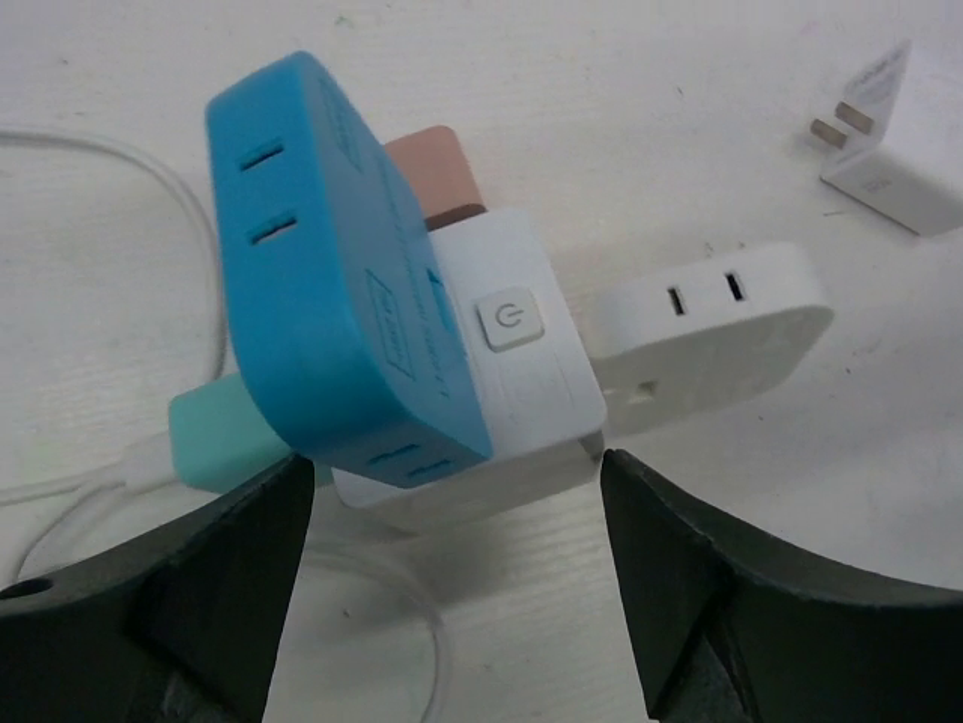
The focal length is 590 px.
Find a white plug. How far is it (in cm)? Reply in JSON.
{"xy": [897, 157], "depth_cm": 21.6}
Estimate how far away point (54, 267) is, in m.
0.18
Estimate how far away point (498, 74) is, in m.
0.22
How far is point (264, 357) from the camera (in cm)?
7.5
